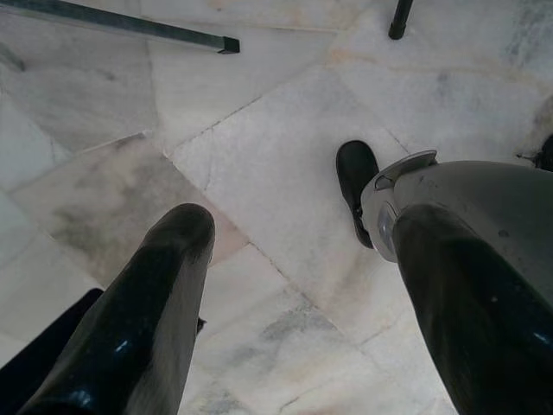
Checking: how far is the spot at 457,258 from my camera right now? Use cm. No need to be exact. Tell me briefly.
About 7 centimeters.

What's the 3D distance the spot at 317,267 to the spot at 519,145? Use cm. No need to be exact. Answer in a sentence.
It's about 40 centimeters.

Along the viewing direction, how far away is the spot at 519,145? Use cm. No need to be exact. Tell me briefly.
58 centimeters, roughly.

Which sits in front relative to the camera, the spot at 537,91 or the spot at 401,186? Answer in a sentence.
It looks like the spot at 401,186 is nearer.

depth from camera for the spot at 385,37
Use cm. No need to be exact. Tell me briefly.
Estimated at 56 centimeters.

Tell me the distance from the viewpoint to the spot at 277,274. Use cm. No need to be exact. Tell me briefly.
About 65 centimeters.

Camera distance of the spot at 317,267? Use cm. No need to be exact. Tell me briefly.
Roughly 64 centimeters.

